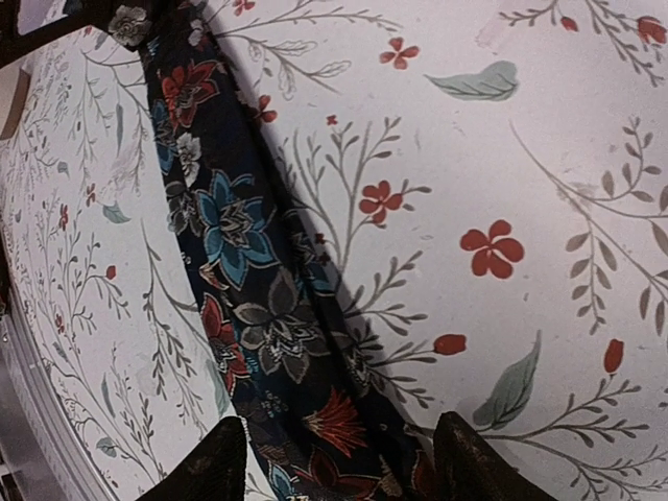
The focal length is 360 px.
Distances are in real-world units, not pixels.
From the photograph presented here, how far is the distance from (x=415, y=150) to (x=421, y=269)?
0.114 ft

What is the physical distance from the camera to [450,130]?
9.6 cm

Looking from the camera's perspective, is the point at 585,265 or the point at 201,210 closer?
the point at 585,265

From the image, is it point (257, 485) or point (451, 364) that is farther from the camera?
point (257, 485)

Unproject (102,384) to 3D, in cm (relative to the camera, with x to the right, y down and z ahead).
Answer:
(-14.1, 8.3, 17.4)

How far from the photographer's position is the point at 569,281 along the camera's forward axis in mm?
82

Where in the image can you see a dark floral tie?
(262, 314)

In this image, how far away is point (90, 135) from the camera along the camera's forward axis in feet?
0.60

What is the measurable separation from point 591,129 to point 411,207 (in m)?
0.06

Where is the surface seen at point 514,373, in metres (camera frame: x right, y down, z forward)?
(0.050, 0.035, 0.087)

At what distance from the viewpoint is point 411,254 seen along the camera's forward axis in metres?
0.10

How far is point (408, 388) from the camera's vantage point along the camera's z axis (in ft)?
0.33

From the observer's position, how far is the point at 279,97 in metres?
0.12

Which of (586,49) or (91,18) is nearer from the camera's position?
(586,49)

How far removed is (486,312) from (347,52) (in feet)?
0.31

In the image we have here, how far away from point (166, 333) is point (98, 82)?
177 mm

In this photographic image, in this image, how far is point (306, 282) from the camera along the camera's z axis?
108 millimetres

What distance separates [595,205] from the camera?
0.08m
